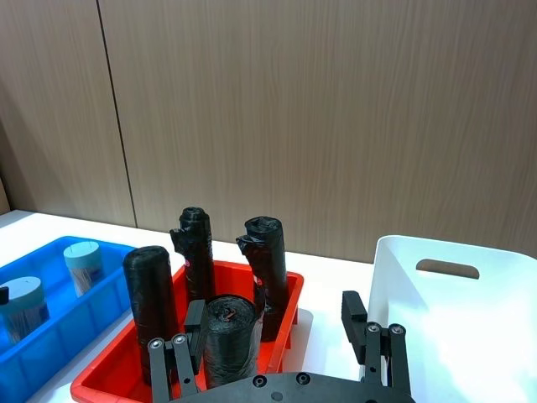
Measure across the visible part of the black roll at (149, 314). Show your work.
Real size ≈ 4.1 cm
Edge pixels: (133, 317), (175, 311)
Size in pixels = √((175 − 133)² + (317 − 311)²) = 42 px
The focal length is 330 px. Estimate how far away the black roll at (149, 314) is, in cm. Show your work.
Distance = focal length × real size ÷ size in pixels = 330 × 4.1 ÷ 42 = 32.2 cm
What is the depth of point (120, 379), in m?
0.35
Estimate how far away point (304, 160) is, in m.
0.59
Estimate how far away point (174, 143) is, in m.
0.66
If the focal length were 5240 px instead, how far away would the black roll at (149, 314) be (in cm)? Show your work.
Distance = focal length × real size ÷ size in pixels = 5240 × 4.1 ÷ 42 = 511.5 cm
